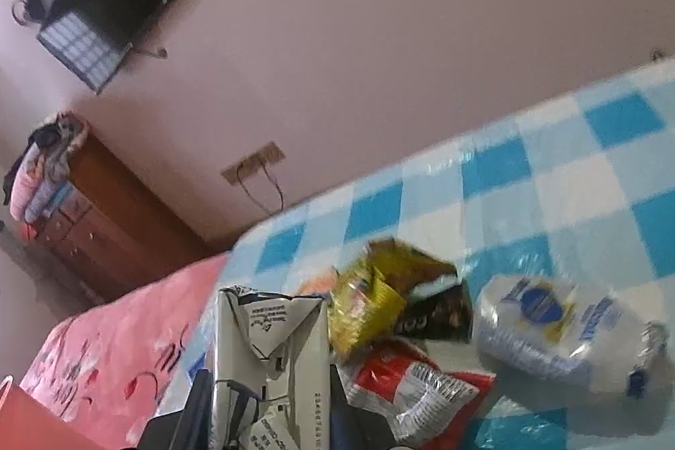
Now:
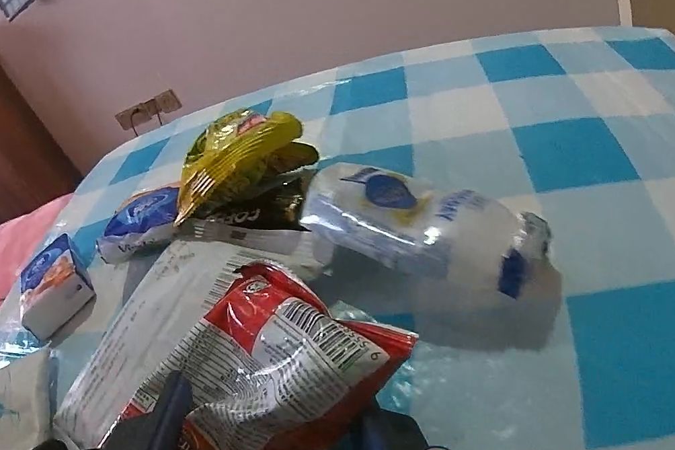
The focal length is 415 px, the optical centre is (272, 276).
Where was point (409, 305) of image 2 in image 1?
[561, 403]
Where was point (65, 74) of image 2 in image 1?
[164, 139]
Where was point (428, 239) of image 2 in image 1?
[575, 362]
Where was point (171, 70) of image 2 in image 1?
[270, 124]
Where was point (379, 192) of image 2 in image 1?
[532, 306]
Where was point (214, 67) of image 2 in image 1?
[310, 115]
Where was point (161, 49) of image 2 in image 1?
[255, 104]
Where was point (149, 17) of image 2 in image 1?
[237, 75]
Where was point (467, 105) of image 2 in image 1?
[587, 182]
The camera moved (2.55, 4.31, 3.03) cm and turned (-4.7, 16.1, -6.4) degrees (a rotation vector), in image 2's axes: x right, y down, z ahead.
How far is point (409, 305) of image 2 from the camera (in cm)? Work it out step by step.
Same point in image 1: (561, 403)
Lens distortion: too large to triangulate
Depth by eye ~ 15.0 cm
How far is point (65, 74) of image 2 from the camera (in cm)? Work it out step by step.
Same point in image 1: (164, 139)
Lens distortion: too large to triangulate
Depth by eye ~ 151.8 cm
